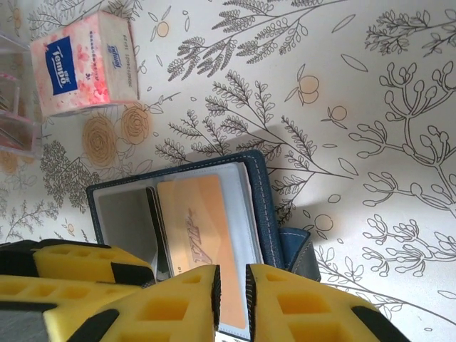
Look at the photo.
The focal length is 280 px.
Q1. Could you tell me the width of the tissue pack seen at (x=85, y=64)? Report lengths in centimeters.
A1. 5.0

